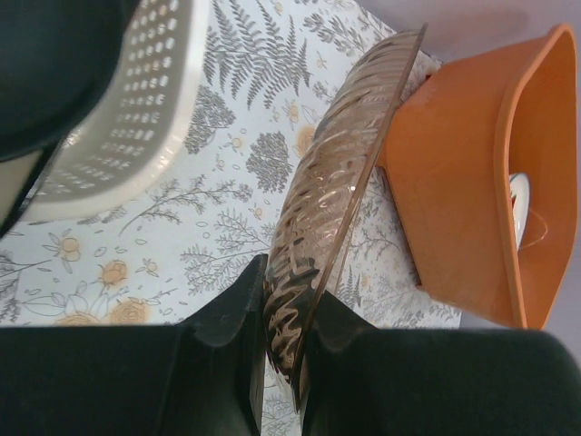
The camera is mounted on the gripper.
Could you estimate how far the plate at <336, 182> is from the camera? Answer in cm. A rough figure will do. Leave out the unit. 11
Could you estimate how far the point at <108, 86> is from the camera? Answer in cm. A rough figure will do. Leave out the unit. 16
Depth to the orange tub at <463, 182>, please. Answer in cm. A rough figure will do. Leave out the unit. 38
Depth estimate for the point at <36, 267>, please. Answer in cm. A rough figure will do. Leave out the unit. 24
What's the distance from my viewpoint to the point at <90, 291>? Answer in cm. A rough figure will do. Leave out the unit. 27
Is the point at <571, 308> or the point at <76, 79> the nearer one? point at <76, 79>
So how far away from us is the point at <412, 237> in this picture? Answer in cm. A rough figure will do. Leave out the unit. 52
